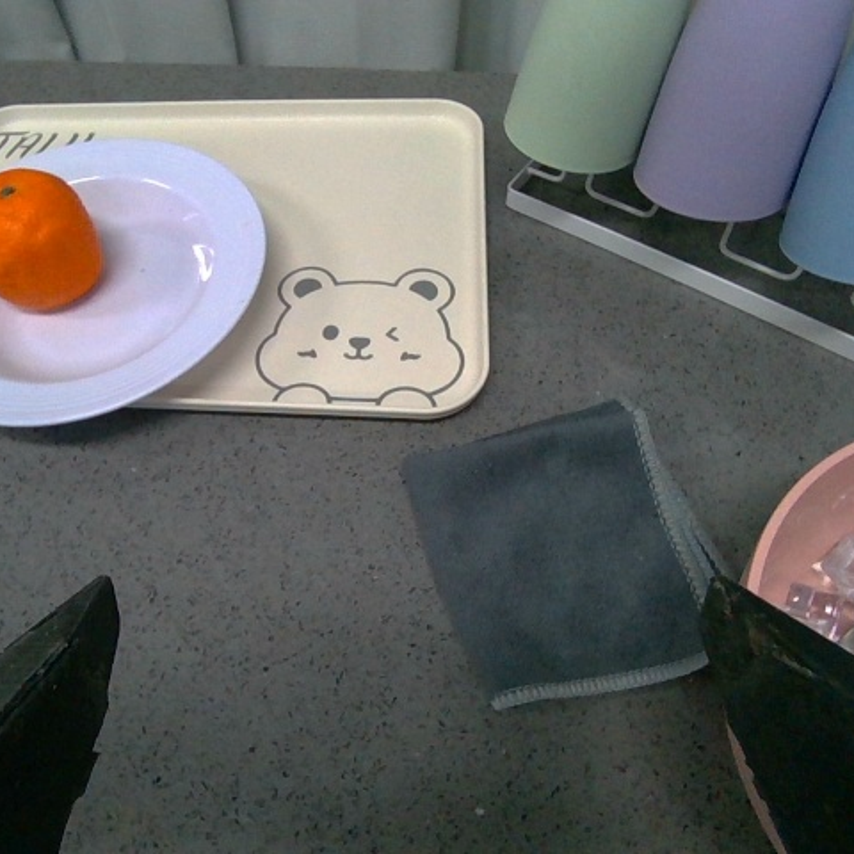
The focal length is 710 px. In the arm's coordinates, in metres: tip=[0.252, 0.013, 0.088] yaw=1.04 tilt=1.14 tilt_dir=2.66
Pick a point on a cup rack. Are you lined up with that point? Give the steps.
Cup rack: pixel (735, 265)
Going straight down, the gripper lands at: (401, 808)
Offset right in the image ≈ 0.201 m
Offset up in the image ≈ 0.270 m
Image right, in the arm's axes = (cos(yaw), sin(yaw)) = (cos(1.04), sin(1.04)) = (0.506, 0.862)
Image up, in the arm's axes = (-sin(yaw), cos(yaw)) = (-0.862, 0.506)
Move = offset right · image right + offset up · image up = 0.201 · (0.506, 0.862) + 0.270 · (-0.862, 0.506) = (-0.131, 0.310) m
Goal = tip + move = (0.252, 0.013) + (-0.131, 0.310) = (0.121, 0.323) m
Length of the move = √((-0.131)² + 0.310²) = 0.337 m
Lined up (within 0.02 m)? 0.337 ≥ 0.02, so no
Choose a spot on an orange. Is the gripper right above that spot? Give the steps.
Orange: pixel (32, 244)
Going straight down, the gripper lands at: (401, 808)
Offset right in the image ≈ -0.184 m
Offset up in the image ≈ 0.258 m
Image right, in the arm's axes = (cos(yaw), sin(yaw)) = (cos(1.04), sin(1.04)) = (0.506, 0.862)
Image up, in the arm's axes = (-sin(yaw), cos(yaw)) = (-0.862, 0.506)
Move = offset right · image right + offset up · image up = -0.184 · (0.506, 0.862) + 0.258 · (-0.862, 0.506) = (-0.316, -0.028) m
Goal = tip + move = (0.252, 0.013) + (-0.316, -0.028) = (-0.064, -0.015) m
Length of the move = √((-0.316)² + (-0.028)²) = 0.317 m
Lined up (within 0.02 m)? 0.317 ≥ 0.02, so no
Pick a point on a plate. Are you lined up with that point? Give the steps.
Plate: pixel (178, 221)
Going straight down, the gripper lands at: (401, 808)
Offset right in the image ≈ -0.124 m
Offset up in the image ≈ 0.325 m
Image right, in the arm's axes = (cos(yaw), sin(yaw)) = (cos(1.04), sin(1.04)) = (0.506, 0.862)
Image up, in the arm's axes = (-sin(yaw), cos(yaw)) = (-0.862, 0.506)
Move = offset right · image right + offset up · image up = -0.124 · (0.506, 0.862) + 0.325 · (-0.862, 0.506) = (-0.343, 0.058) m
Goal = tip + move = (0.252, 0.013) + (-0.343, 0.058) = (-0.091, 0.071) m
Length of the move = √((-0.343)² + 0.058²) = 0.348 m
Lined up (within 0.02 m)? 0.348 ≥ 0.02, so no
